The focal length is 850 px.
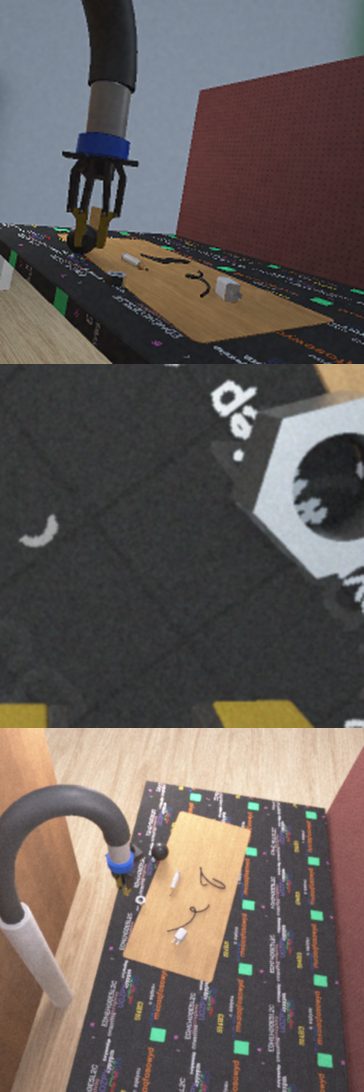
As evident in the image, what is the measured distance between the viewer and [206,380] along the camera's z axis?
0.14 m

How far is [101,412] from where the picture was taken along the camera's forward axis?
141 mm

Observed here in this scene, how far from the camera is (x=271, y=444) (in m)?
0.13

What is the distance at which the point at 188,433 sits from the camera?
0.14 m

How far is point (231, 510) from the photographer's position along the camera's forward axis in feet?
0.49

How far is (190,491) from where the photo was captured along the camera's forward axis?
147 millimetres

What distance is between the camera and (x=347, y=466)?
5.98 inches

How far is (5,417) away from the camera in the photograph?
0.451 feet

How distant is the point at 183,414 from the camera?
0.471 ft
